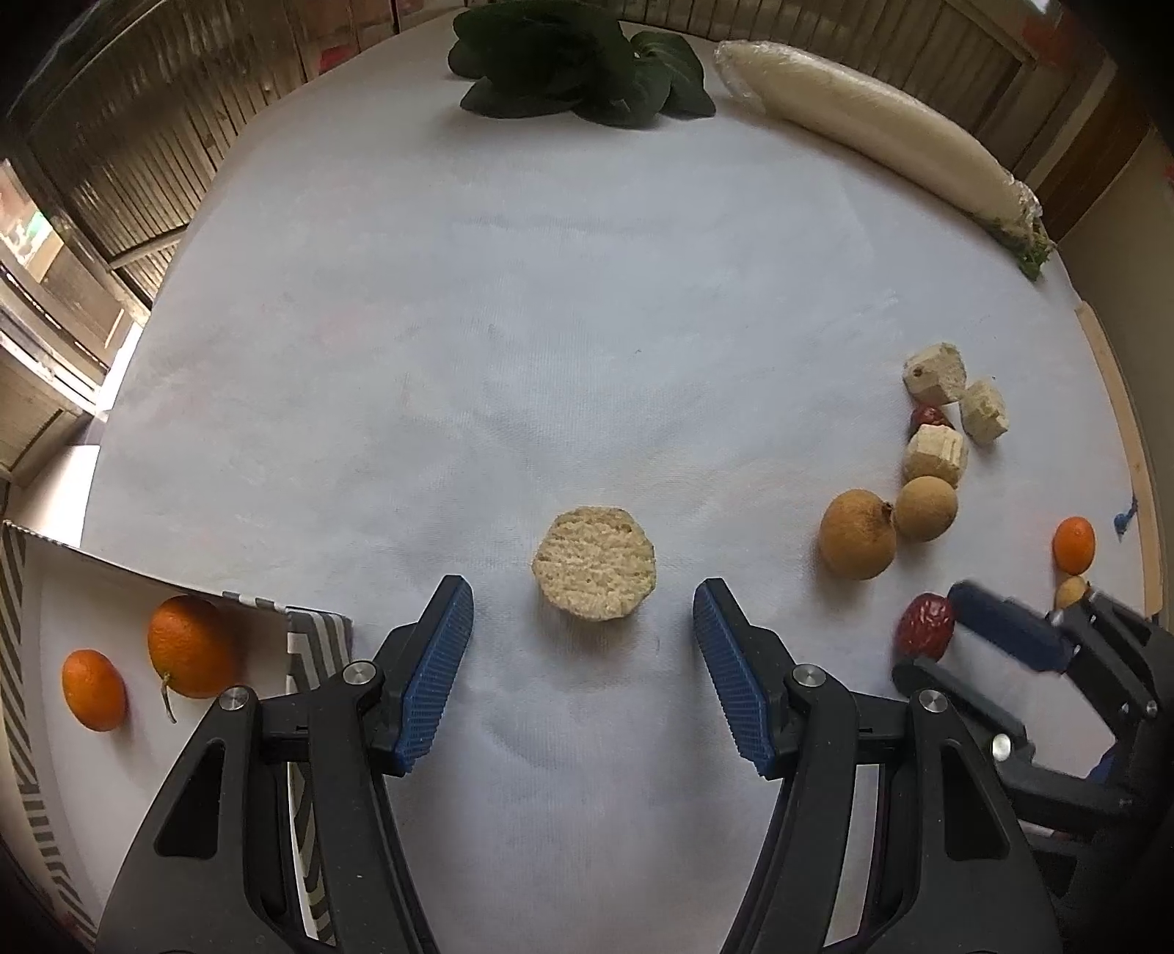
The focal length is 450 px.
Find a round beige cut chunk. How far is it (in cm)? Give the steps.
Pixel: (594, 563)
Endpoints: (531, 563), (655, 563)
Size in pixels = 655 - 531 = 124 px
True size ≈ 3.1 cm
Distance from the camera = focal length · true size / size in pixels = 450 · 3.1 / 124 = 11.2 cm
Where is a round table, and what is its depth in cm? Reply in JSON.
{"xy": [513, 330], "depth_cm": 15.2}
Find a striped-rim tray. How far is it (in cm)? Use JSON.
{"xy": [308, 646], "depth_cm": 8.9}
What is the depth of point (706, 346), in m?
0.155
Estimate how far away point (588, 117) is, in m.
0.202
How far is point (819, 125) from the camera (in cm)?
21.3
